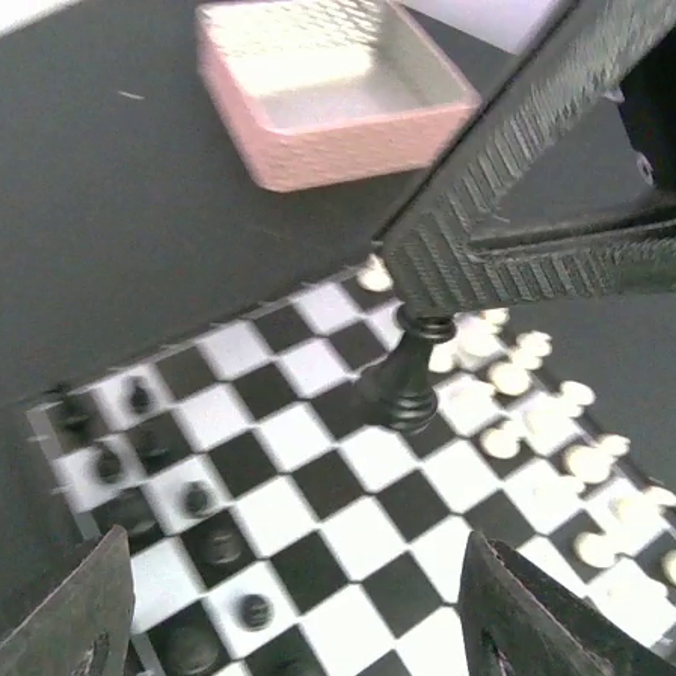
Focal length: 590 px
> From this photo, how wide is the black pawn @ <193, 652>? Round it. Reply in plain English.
Best guess: 0.02 meters.
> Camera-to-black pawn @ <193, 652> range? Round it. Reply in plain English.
Around 0.25 meters.
